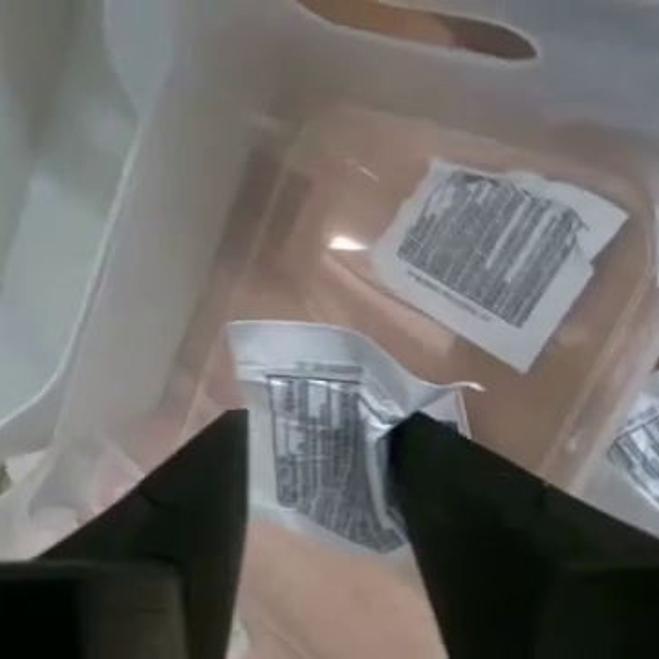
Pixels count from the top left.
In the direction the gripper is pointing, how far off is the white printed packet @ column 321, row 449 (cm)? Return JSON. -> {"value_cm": 0.8}
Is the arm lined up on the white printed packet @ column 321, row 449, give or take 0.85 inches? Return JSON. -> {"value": true}
